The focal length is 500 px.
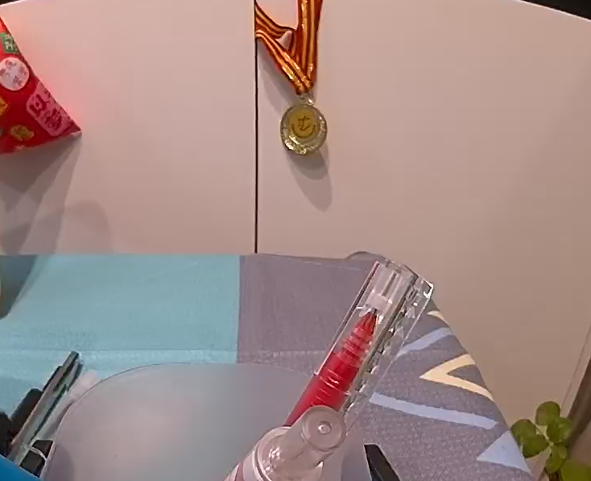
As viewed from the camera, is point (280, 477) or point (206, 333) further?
point (206, 333)

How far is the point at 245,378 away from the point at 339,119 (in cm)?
51.2

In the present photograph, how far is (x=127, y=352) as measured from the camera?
0.979ft

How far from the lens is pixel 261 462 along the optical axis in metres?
0.07

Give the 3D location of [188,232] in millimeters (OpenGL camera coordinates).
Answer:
(-140, 12, -643)

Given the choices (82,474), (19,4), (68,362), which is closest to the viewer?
(82,474)

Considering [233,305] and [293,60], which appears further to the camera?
[293,60]

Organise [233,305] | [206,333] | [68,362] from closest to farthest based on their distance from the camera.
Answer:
[68,362] → [206,333] → [233,305]

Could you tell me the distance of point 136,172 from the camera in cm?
61.9

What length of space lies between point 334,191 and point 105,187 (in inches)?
11.77

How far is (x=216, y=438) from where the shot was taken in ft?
0.38

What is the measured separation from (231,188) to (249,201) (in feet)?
0.09

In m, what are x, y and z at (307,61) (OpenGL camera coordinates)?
(0.021, 0.212, -0.564)

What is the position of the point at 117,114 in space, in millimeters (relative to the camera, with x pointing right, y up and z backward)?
(-220, 167, -595)

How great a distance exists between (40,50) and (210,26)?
8.97 inches

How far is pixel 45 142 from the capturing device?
1.909ft

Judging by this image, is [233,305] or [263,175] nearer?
[233,305]

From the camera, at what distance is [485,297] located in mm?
655

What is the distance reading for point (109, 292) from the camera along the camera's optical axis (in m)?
0.38

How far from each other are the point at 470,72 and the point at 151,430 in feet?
1.91

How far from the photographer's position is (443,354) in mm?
319

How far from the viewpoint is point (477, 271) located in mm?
644

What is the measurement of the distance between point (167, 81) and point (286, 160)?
17.7cm
